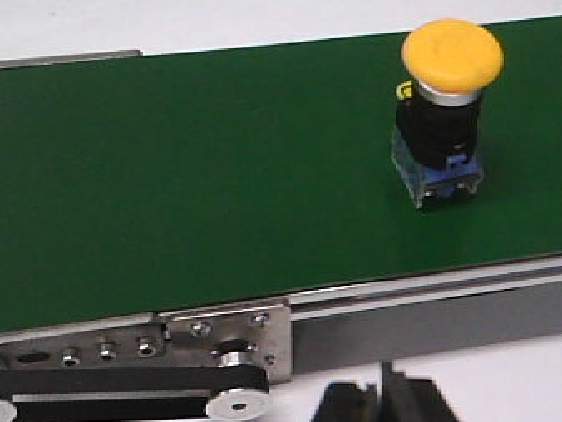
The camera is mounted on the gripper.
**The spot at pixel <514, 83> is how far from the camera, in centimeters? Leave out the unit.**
40.0

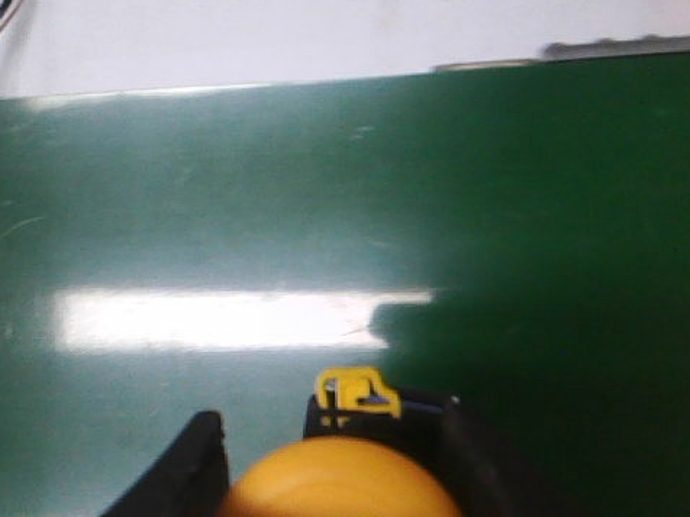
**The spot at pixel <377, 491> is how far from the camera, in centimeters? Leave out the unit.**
9.0

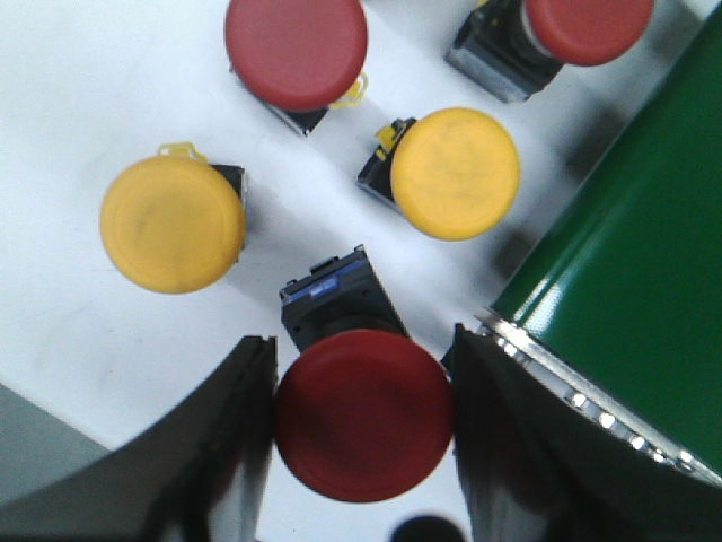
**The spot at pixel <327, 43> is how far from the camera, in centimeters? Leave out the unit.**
15.0

